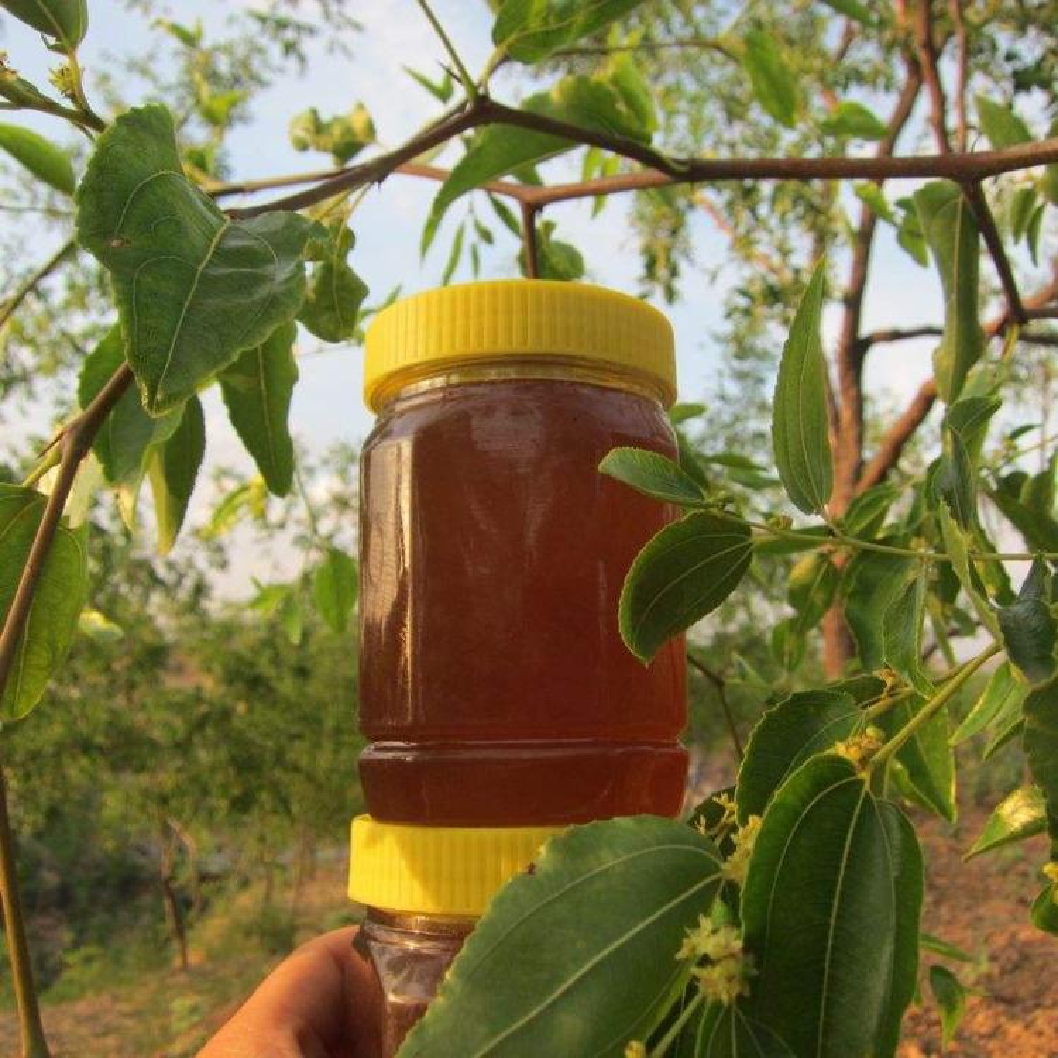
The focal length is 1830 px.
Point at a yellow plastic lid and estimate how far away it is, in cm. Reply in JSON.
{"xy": [517, 333], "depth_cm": 45.4}
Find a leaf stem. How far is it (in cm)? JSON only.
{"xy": [931, 707], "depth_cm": 35.8}
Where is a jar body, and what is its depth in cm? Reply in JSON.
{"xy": [512, 610], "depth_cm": 44.6}
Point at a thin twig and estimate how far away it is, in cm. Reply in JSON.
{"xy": [995, 248], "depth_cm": 54.0}
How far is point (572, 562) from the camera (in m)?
0.452
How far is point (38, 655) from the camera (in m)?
0.419
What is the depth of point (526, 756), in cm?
44.5
